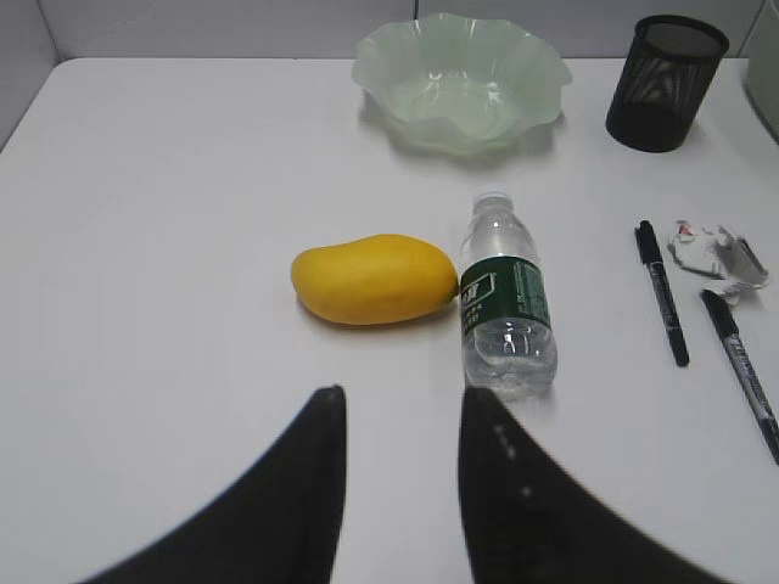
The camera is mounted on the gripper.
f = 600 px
Give the horizontal offset in the image from the fingertips to the bottle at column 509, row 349.
(A) right 70 mm
(B) left 70 mm
(A)
distance from fingertips to the mango?
(A) 103 mm
(B) 172 mm
(C) 288 mm
(C)
lateral delta fingertips to the pen at column 645, row 234
(A) right 209 mm
(B) left 209 mm
(A)
Compute the distance along the gripper's forward axis from the finger tips to the bottle.
(A) 232 mm
(B) 428 mm
(A)
the depth at the pen at column 645, row 234?
(A) 259 mm
(B) 133 mm
(C) 504 mm
(C)
